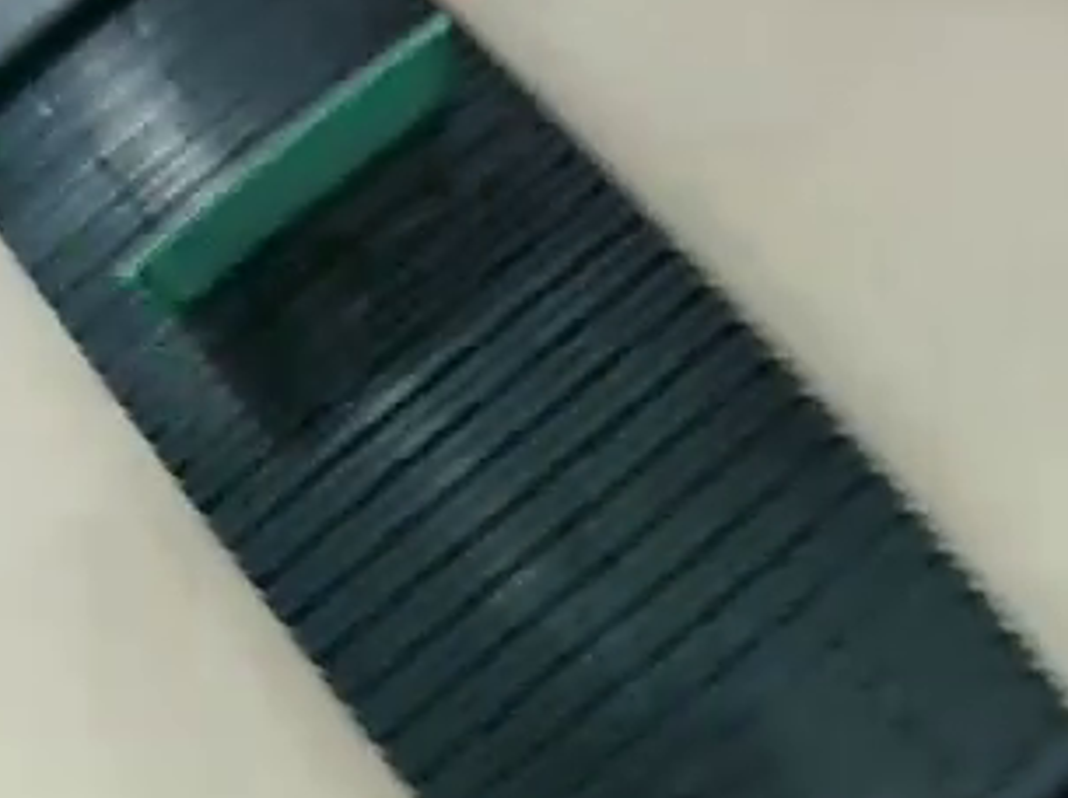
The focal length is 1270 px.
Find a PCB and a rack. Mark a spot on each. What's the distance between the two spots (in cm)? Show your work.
PCB: pixel (292, 159), depth ≈ 37.4 cm
Rack: pixel (635, 624), depth ≈ 37.4 cm
Offset in the image plane ≈ 17.5 cm
Depth offset = 37.4 − 37.4 = 0.0 cm
Total distance = √(offset in the image plane² + depth offset²) = √(17.5² + 0.0²) = 17.5 cm
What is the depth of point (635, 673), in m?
0.373
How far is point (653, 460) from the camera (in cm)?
38.2
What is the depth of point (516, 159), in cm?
40.6
